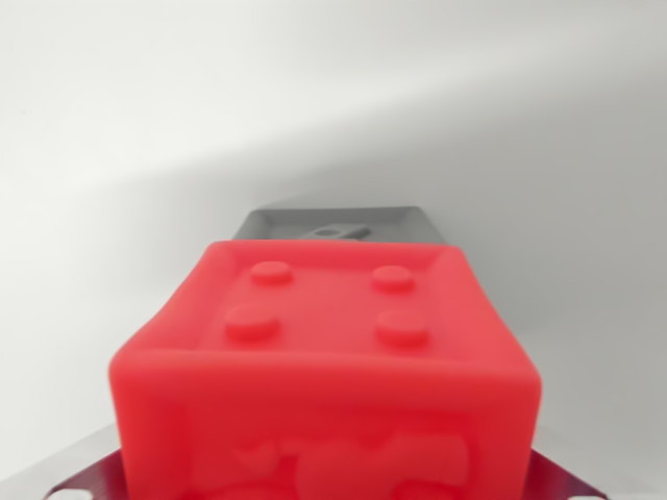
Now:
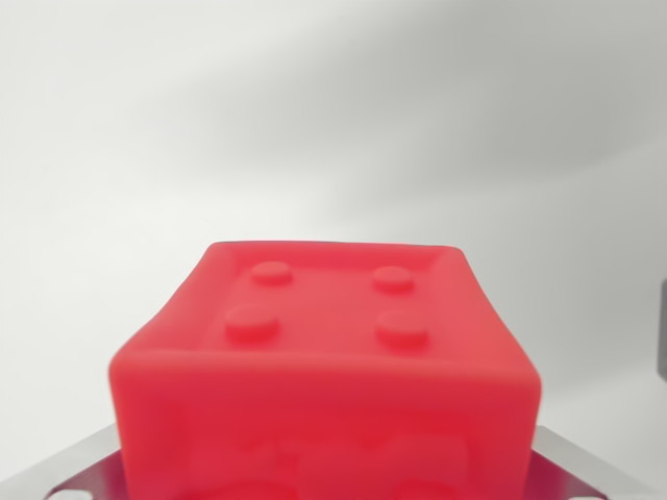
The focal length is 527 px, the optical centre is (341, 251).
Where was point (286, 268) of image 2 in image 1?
moved
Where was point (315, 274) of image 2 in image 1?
moved
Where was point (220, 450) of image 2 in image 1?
moved
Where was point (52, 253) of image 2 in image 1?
out of view
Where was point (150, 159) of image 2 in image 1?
out of view
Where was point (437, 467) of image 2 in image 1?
moved
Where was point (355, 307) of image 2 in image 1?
moved
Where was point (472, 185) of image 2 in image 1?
out of view
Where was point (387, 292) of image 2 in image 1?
moved
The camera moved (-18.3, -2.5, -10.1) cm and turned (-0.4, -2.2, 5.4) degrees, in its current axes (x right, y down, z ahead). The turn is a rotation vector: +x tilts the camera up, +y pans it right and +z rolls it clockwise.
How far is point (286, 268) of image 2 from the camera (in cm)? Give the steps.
Match in image 1: it moved, so can't triangulate
Depth by eye ≈ 9.4 cm
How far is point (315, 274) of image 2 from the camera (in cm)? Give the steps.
Match in image 1: it moved, so can't triangulate
Depth by eye ≈ 9.6 cm
